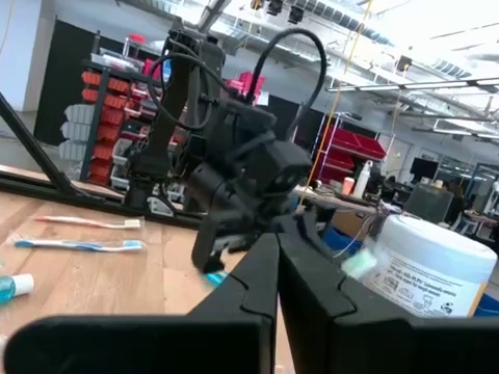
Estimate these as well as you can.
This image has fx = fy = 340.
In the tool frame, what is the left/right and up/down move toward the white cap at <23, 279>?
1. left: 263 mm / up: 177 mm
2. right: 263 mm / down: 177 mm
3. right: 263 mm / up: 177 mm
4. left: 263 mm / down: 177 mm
4. left: 263 mm / down: 177 mm
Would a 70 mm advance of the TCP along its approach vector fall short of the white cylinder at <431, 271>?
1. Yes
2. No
1. Yes
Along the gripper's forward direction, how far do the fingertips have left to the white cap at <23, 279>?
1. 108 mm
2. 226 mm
2. 226 mm
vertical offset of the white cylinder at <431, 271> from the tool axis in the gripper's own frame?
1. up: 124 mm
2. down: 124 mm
2. down: 124 mm
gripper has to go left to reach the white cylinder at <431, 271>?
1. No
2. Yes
1. No
